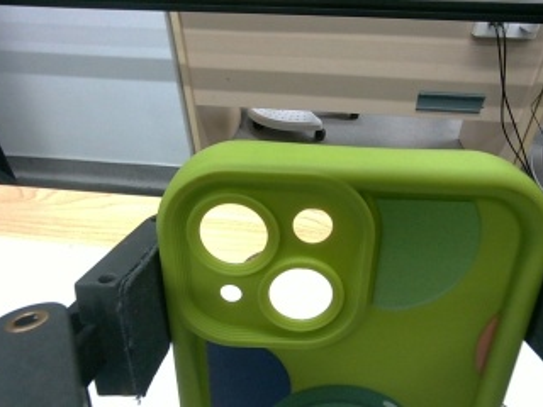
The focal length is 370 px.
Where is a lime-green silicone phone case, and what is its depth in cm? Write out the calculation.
Pixel: (430, 260)
Edges: (163, 273), (542, 273)
Size in pixels = 542 - 163 = 379 px
True size ≈ 7.8 cm
Depth = focal length * true size / size in pixels = 370 * 7.8 / 379 = 7.6 cm
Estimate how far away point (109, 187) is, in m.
1.47
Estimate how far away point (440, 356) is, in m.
0.09
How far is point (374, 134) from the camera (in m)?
1.92
